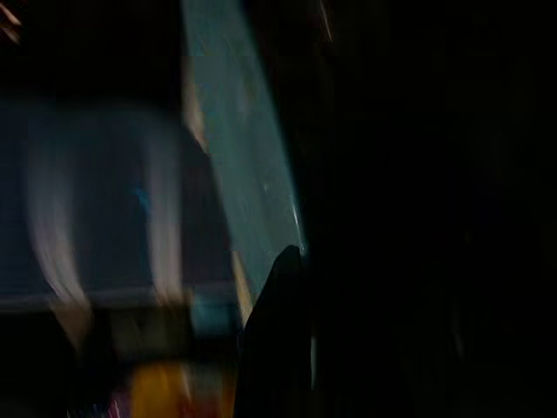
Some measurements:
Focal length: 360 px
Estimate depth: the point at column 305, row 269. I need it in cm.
approx. 9 cm
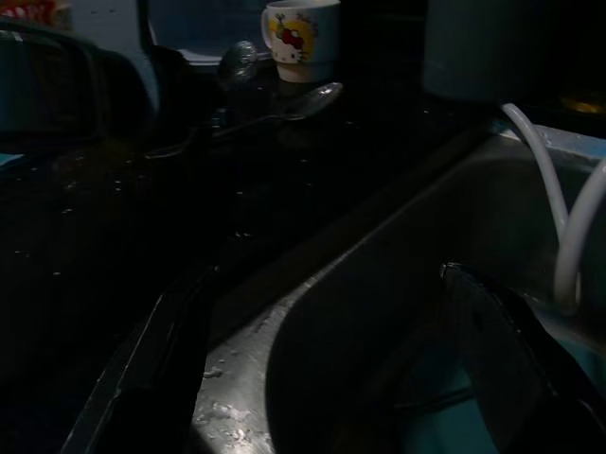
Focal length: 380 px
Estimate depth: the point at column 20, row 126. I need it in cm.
approx. 17 cm
